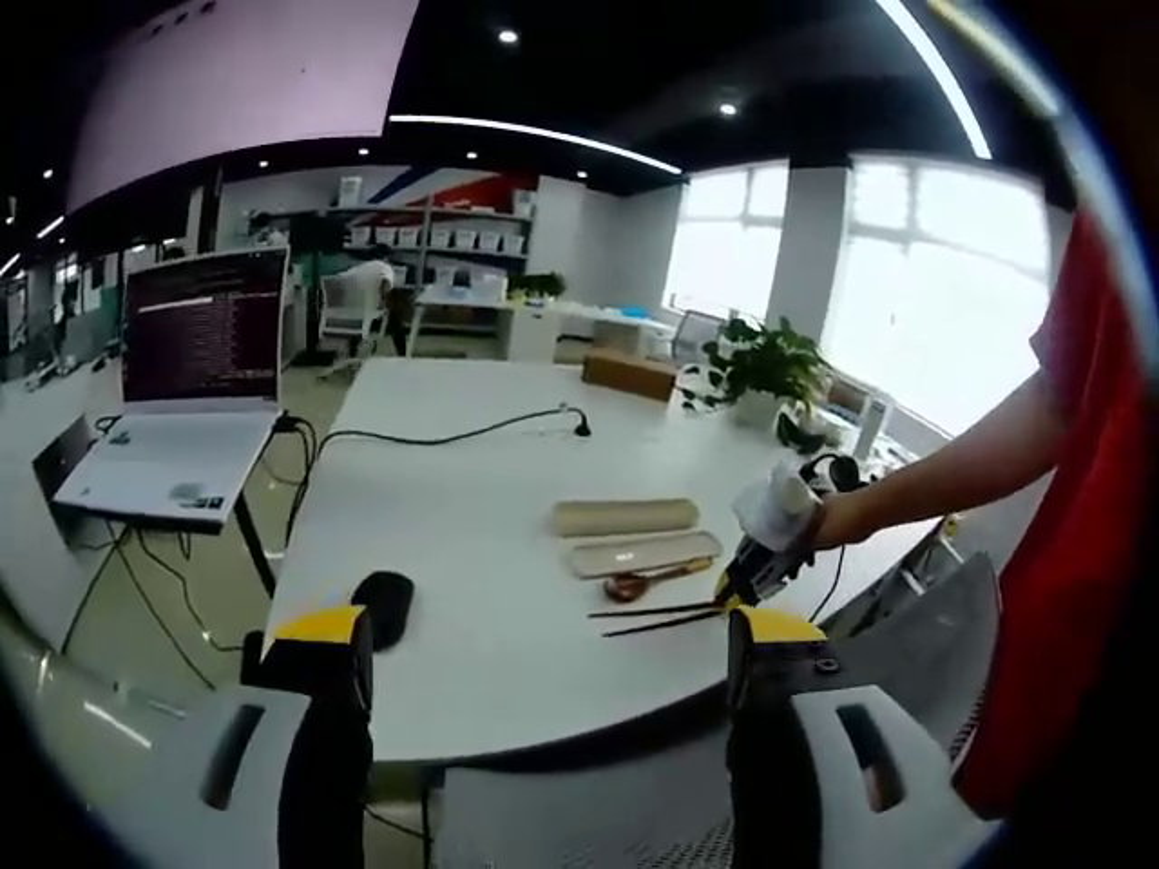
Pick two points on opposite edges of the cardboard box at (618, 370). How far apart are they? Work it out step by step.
True size: about 30.2 cm
Edges: (584, 362), (673, 384)
Apparent size = sqrt((673 - 584)^2 + (384 - 362)^2) = 92 px
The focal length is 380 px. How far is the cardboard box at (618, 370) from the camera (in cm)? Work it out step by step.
Distance = focal length * true size / apparent size = 380 * 30.2 / 92 = 124.7 cm
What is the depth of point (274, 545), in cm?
140.1
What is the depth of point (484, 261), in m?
5.461
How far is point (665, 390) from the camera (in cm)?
121.1
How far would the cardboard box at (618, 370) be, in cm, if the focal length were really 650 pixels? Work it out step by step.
Distance = focal length * true size / apparent size = 650 * 30.2 / 92 = 213.4 cm
